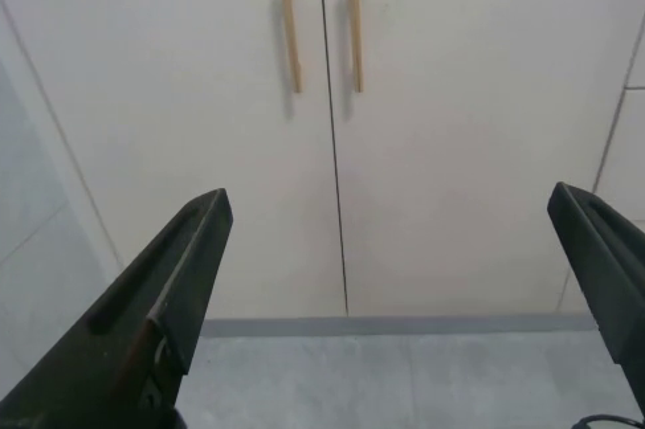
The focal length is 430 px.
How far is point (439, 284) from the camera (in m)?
0.798
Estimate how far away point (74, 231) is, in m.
0.692
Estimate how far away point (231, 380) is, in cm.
87.3
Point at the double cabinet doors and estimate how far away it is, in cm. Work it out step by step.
Location: (322, 122)
Edges: (69, 146), (604, 146)
Apparent size = 604 - 69 = 535 px
True size ≈ 78.7 cm
Depth = focal length · true size / apparent size = 430 · 78.7 / 535 = 63.3 cm
